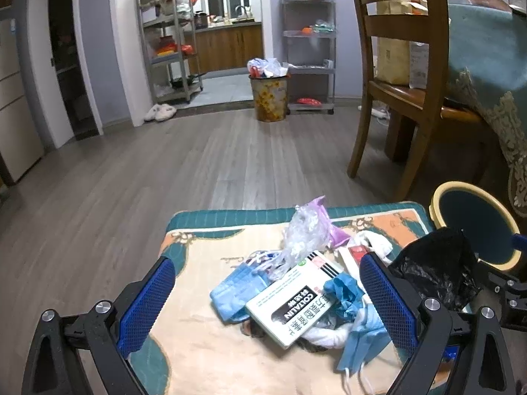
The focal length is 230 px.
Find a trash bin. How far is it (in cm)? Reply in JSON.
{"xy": [268, 90], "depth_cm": 125.3}
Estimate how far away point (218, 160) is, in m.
1.054
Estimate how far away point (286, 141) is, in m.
1.172
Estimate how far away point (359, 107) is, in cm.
157.4
